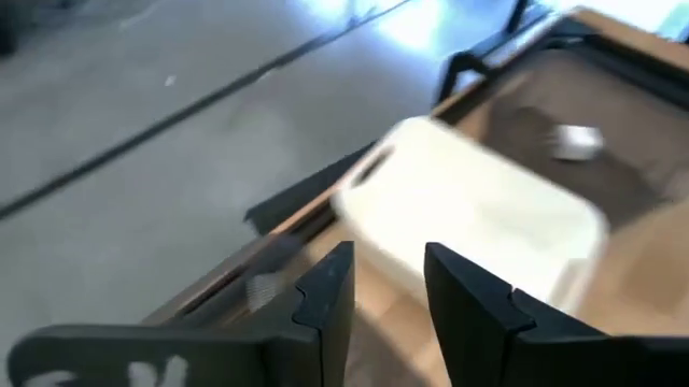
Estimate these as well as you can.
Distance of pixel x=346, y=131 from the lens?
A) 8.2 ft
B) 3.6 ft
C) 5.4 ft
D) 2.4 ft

C

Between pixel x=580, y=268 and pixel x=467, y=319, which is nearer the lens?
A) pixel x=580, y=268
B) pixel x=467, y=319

B

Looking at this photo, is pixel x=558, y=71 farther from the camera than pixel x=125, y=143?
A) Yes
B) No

B

